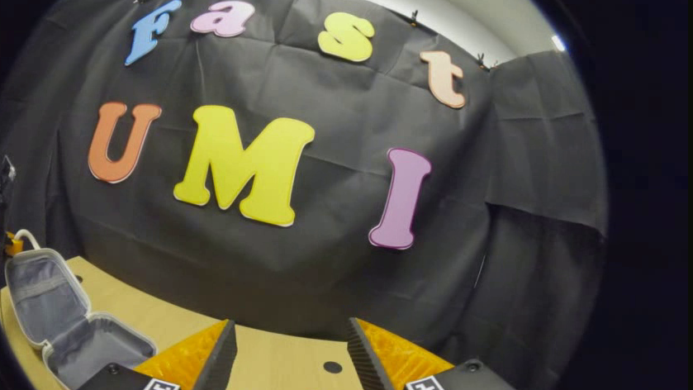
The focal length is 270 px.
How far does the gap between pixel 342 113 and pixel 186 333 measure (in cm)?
83.5

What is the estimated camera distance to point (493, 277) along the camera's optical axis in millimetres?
878

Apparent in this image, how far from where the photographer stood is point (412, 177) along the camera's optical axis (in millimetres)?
807

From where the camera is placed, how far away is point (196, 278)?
0.697 metres

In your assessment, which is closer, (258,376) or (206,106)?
(258,376)

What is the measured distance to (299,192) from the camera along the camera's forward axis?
0.741 m

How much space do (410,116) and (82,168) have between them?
1.095 metres

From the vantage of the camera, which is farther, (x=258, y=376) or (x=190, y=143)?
(x=190, y=143)

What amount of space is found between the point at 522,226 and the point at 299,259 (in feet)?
2.644

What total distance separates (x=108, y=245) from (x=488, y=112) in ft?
4.865

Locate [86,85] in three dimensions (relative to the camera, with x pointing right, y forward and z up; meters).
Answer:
(-0.869, 0.556, 0.521)

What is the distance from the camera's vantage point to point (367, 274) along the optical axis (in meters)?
0.800

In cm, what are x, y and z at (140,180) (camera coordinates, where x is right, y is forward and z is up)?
(-61.4, 65.4, 7.7)

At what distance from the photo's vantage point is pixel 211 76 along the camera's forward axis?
0.688 metres

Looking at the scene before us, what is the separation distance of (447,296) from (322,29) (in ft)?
3.631

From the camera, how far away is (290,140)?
73.6 centimetres

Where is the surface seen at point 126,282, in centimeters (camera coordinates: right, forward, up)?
(-73.3, 64.9, -31.7)

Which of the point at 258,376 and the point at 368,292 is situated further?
the point at 368,292

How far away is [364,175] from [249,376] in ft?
2.209

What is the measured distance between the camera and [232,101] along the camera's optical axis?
0.708m

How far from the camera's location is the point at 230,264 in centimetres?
70.8
